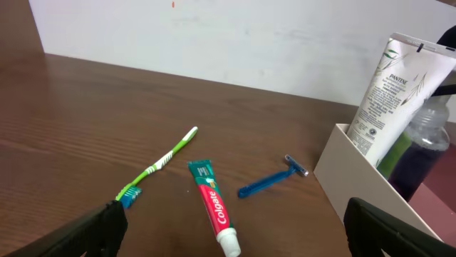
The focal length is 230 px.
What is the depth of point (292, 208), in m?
0.30
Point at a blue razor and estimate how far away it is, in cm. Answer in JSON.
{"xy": [265, 183], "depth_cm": 32.4}
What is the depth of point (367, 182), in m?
0.25
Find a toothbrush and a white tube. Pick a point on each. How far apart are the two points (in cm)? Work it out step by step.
Toothbrush: pixel (127, 196), depth: about 27.1 cm
White tube: pixel (412, 71), depth: about 23.6 cm
Difference in the image plane: about 33.9 cm
Depth difference = 27.1 - 23.6 = 3.5 cm
Straight-line distance = sqrt(difference in the image plane^2 + depth difference^2) = sqrt(33.9^2 + 3.5^2) = 34.1 cm
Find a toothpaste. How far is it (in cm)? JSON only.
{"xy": [200, 167], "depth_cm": 32.4}
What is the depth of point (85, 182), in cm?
29.0
